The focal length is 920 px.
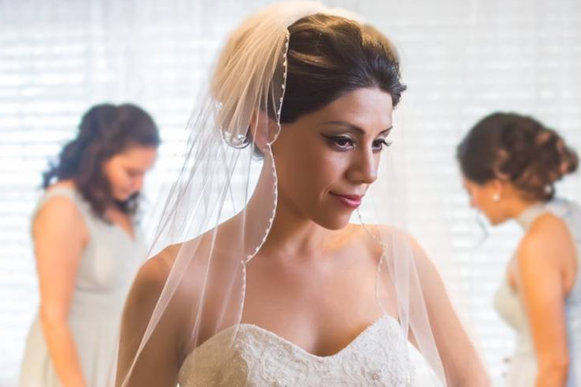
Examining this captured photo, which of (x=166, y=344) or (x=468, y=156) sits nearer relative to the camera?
(x=166, y=344)

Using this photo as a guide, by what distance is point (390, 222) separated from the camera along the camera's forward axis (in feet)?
5.74

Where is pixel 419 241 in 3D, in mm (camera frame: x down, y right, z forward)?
(96, 256, 1820)

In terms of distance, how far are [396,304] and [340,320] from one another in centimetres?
13

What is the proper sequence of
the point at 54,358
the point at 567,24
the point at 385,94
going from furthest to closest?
1. the point at 567,24
2. the point at 54,358
3. the point at 385,94

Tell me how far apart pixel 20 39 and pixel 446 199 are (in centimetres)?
216

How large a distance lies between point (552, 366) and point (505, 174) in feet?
2.26

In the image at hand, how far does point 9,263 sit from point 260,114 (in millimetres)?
3161

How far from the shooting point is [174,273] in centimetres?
157

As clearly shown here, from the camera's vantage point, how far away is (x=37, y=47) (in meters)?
4.40

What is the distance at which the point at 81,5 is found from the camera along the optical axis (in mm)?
4353

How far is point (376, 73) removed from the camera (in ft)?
5.00

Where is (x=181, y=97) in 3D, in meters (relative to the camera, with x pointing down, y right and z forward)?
(-0.44, -0.50, 4.26)

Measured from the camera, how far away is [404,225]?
5.72ft

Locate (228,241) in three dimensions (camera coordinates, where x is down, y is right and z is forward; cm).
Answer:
(9, -11, 163)

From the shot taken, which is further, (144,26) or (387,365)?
(144,26)

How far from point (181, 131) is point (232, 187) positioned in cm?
260

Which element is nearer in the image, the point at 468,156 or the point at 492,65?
the point at 468,156

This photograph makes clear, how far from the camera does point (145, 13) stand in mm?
4300

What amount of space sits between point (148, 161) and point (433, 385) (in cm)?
207

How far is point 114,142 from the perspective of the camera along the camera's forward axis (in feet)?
11.7

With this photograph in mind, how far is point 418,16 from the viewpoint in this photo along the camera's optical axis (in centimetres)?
411

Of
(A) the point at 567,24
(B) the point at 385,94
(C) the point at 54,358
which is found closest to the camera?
(B) the point at 385,94
